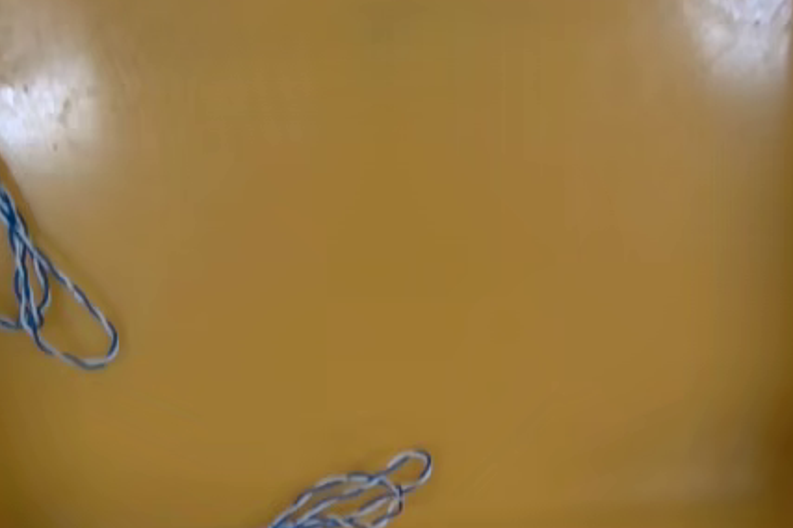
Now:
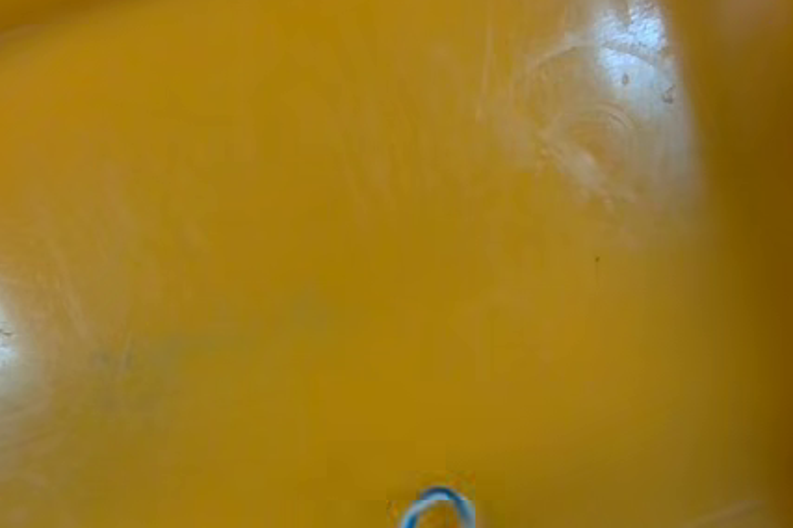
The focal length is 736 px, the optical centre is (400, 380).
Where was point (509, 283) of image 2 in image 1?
[644, 32]
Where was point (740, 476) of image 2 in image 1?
[756, 221]
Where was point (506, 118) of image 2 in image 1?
out of view
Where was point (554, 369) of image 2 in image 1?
[655, 104]
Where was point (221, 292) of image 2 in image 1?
out of view
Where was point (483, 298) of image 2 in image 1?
[623, 38]
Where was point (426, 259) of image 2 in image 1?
out of view
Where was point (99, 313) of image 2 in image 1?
out of view
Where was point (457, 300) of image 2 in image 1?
[605, 34]
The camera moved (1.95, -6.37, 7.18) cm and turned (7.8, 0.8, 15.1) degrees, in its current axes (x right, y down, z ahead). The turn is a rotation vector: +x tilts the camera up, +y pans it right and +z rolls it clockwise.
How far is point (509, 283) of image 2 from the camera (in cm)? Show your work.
Same point in image 1: (644, 32)
Lens distortion: small
Corrected for the turn = (644, 32) rotated by (-7.8, -0.8, -15.1) degrees = (539, 102)
Disparity in y = 102 - 283 = -181 px
Pixels from centre = 102 - 380 = -278 px
Depth = (focal length * move down - pixels from centre * move ahead) / disparity = (736 * (-6.37) - (-278) * 7.18) / (-181) = (-4688.32 - (-1996.04)) / (-181) = -2692.28 / (-181) = 14.9 cm
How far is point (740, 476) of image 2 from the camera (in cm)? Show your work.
Same point in image 1: (756, 221)
Lens distortion: small
Corrected for the turn = (756, 221) rotated by (-7.8, -0.8, -15.1) degrees = (695, 241)
Disparity in y = 241 - 476 = -235 px
Pixels from centre = 241 - 380 = -139 px
Depth = (focal length * move down - pixels from centre * move ahead) / disparity = (736 * (-6.37) - (-139) * 7.18) / (-235) = (-4688.32 - (-998.02)) / (-235) = -3690.3 / (-235) = 15.7 cm
